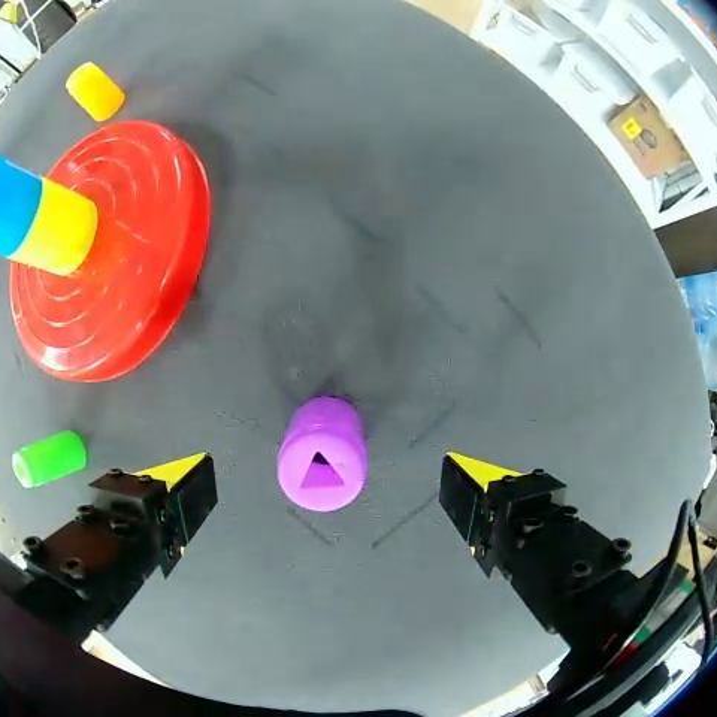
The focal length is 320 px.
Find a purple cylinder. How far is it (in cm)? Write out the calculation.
Pixel: (321, 456)
Opposite edges: (278, 454), (365, 454)
Size in pixels = 365 - 278 = 87 px
True size ~ 2.9 cm
Depth = focal length * true size / size in pixels = 320 * 2.9 / 87 = 10.7 cm
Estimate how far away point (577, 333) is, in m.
0.15
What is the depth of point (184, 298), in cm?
15.0
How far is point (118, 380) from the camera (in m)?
0.15
